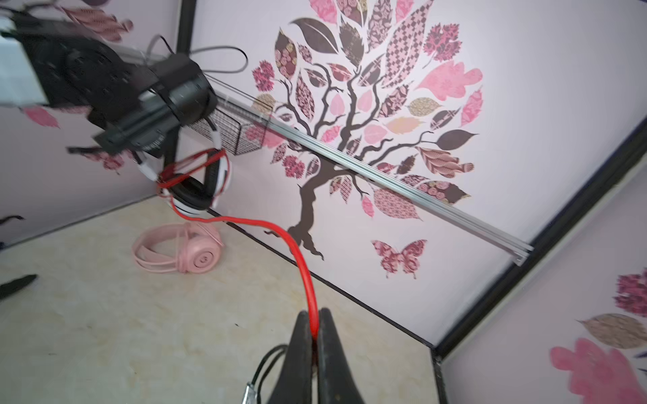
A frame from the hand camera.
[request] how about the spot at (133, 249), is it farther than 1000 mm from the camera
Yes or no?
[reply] No
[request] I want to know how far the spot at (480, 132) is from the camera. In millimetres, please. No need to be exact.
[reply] Depth: 600 mm.
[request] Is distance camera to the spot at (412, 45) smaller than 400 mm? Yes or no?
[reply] No
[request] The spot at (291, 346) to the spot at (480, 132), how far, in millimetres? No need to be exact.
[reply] 718 mm
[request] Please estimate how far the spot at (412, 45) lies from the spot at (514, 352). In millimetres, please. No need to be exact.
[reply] Around 781 mm.
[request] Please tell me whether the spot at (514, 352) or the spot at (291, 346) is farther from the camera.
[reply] The spot at (514, 352), by depth.
